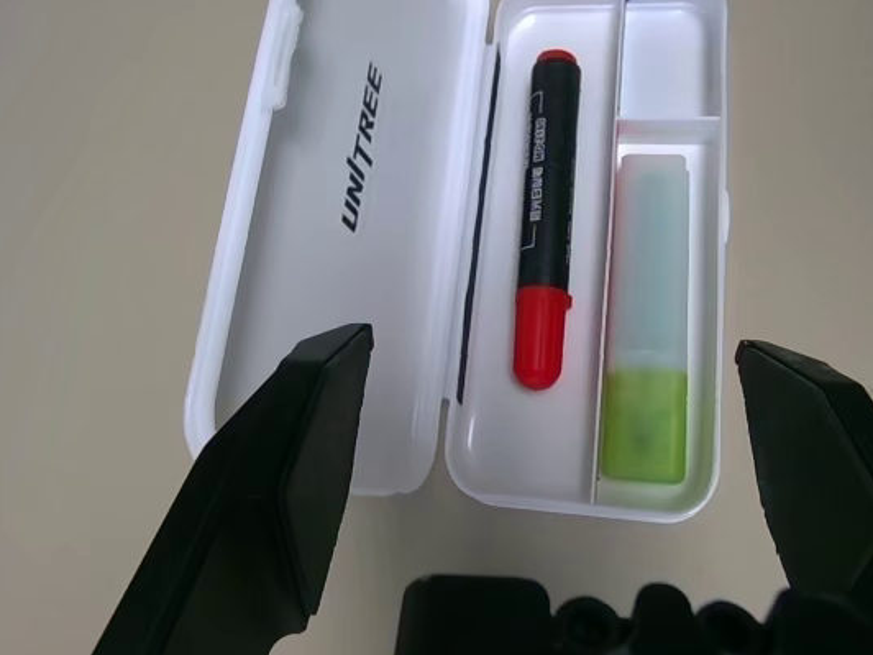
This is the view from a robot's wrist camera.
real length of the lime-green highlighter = 11.5 cm
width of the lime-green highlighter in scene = 2.5 cm
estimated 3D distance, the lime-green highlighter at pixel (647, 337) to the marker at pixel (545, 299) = 3.6 cm
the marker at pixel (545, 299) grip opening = 1.6 cm
